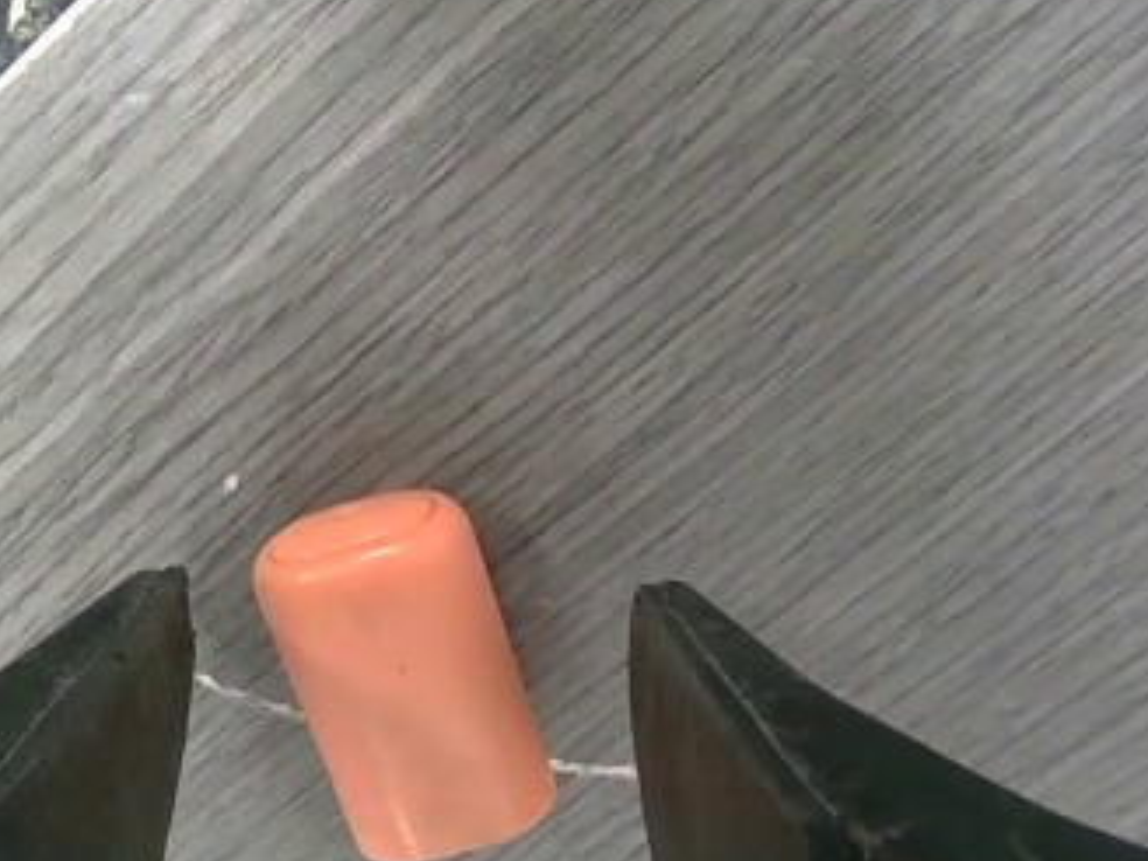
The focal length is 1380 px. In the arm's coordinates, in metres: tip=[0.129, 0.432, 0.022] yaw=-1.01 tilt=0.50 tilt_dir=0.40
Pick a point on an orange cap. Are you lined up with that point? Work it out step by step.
Orange cap: at (404, 687)
Going straight down, the gripper lands at: (405, 603)
Error right in the picture ≈ -0.001 m
Error up in the picture ≈ -0.005 m
Picture right, in the arm's axes = (cos(yaw), sin(yaw)) = (cos(-1.01), sin(-1.01)) = (0.532, -0.847)
Picture up, in the arm's axes = (-sin(yaw), cos(yaw)) = (0.847, 0.532)
Move = error right * picture right + error up * picture up = -0.001 * (0.532, -0.847) + (-0.005) * (0.847, 0.532) = (-0.005, -0.002) m
New position = tip + move = (0.129, 0.432) + (-0.005, -0.002) = (0.124, 0.430) m
Distance to move = sqrt((-0.005)^2 + (-0.002)^2) = 0.005 m
Lined up (within 0.02 m)? 0.005 < 0.02, so yes
